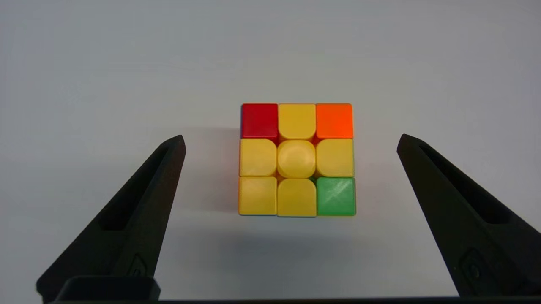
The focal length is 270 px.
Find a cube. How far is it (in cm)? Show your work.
Pixel: (297, 159)
Opposite edges: (277, 159), (315, 159)
Apparent span = 315 - 277 = 38 px
True span ≈ 1.9 cm
Depth = focal length × true span / apparent span = 270 × 1.9 / 38 = 13.5 cm
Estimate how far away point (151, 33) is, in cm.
21.6
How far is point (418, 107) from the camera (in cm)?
20.2
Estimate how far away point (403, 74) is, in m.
0.207
